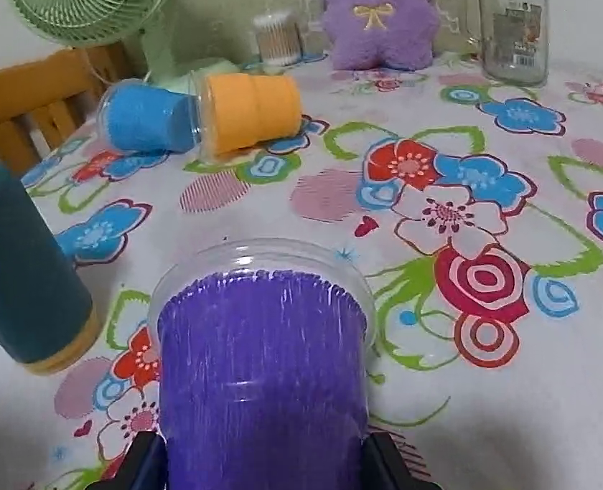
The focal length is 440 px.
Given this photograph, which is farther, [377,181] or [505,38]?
[505,38]

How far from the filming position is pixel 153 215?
300 mm

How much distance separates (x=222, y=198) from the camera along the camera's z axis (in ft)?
0.981

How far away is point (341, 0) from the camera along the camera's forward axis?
1.518ft

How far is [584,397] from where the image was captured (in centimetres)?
14.2

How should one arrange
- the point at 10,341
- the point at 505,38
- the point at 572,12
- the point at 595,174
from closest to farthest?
the point at 10,341
the point at 595,174
the point at 505,38
the point at 572,12

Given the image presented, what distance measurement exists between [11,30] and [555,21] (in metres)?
0.882

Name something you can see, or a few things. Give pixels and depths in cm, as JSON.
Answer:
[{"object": "purple cup", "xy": [263, 414], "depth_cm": 9.6}]

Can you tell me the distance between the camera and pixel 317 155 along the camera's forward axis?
32.7 cm

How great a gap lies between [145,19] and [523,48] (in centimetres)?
40.9

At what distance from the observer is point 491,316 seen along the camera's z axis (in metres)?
0.183

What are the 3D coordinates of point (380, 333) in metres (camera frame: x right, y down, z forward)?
(0.034, 0.037, 0.185)

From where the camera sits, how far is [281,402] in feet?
0.323

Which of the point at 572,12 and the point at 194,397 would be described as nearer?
the point at 194,397

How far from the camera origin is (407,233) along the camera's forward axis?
237mm

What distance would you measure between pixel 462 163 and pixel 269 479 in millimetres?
259

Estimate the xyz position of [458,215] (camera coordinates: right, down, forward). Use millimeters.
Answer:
(90, -19, 243)

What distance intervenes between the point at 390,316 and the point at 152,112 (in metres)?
0.276
